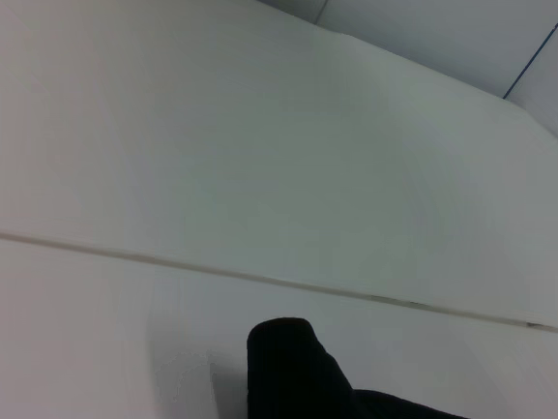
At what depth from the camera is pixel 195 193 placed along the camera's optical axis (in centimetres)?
35.7

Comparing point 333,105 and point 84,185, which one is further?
point 333,105

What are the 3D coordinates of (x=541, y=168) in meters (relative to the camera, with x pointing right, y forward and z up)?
(0.343, 0.784, 0.053)

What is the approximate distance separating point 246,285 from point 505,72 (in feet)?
2.902

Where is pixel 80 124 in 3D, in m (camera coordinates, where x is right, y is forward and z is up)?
(-0.120, 0.358, 0.052)

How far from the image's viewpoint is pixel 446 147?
67.2 centimetres

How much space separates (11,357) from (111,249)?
0.079 m

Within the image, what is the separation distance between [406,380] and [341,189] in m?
0.184

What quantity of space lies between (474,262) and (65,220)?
1.030 ft

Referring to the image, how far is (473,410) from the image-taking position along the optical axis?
31.5 centimetres

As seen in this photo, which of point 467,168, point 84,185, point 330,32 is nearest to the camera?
point 84,185

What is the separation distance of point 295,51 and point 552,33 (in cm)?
55.0

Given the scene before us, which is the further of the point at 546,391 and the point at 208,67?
the point at 208,67

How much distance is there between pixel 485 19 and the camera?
0.977 m

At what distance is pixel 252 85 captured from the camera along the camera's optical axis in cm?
54.5

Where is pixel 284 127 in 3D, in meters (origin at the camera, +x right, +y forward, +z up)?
(0.005, 0.503, 0.070)

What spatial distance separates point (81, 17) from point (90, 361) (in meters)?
0.348

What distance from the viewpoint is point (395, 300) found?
0.367 metres

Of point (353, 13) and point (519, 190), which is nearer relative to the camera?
point (519, 190)

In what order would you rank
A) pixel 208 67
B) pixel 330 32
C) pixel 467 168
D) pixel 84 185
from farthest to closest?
pixel 330 32 > pixel 467 168 > pixel 208 67 > pixel 84 185

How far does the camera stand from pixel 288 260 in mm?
346

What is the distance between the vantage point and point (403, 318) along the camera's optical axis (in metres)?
0.354

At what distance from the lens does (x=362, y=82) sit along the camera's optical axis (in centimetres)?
72.3
